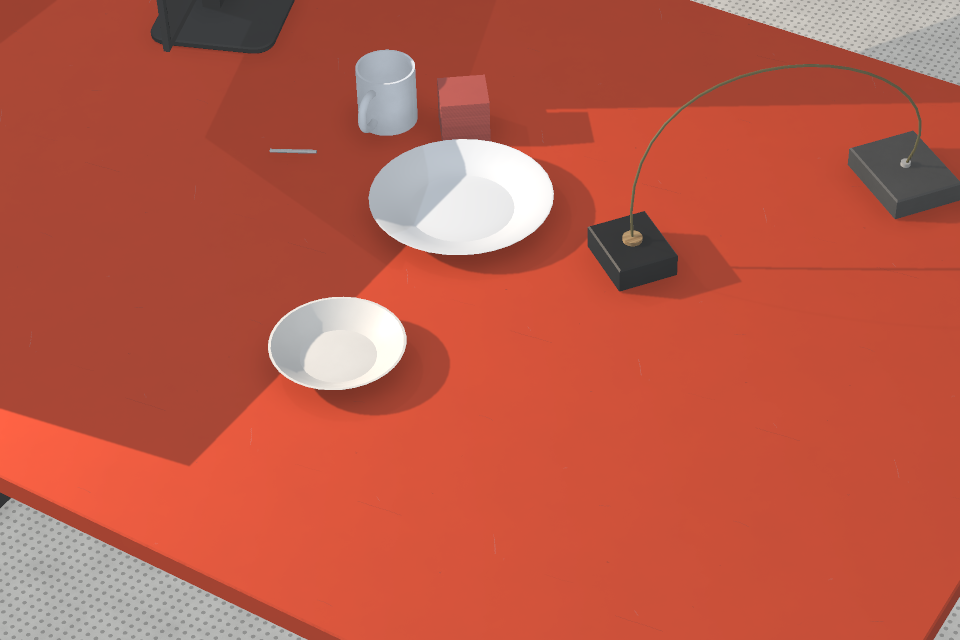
(1) 6 m: is the block at [464, 108] farther than that from the camera?
Solution: no
(2) The plate at [461, 197] is how far from the camera?
Solution: ~2.81 m
(3) Determine whether the mug at [386, 92] is positioned at a distance of less than 4.1 m from the camera.
Solution: yes
(4) Tell me whether point [955, 79] is closer to the camera than point [477, 224].
Solution: no
(5) Please tell me whether point [279, 371] or point [254, 20] is farther from the camera.
Solution: point [254, 20]
(6) Which one is more distant from the lens: point [630, 365] or point [221, 33]?
Solution: point [221, 33]
(7) What depth does the camera see point [247, 252] at?
Solution: ~2.75 m
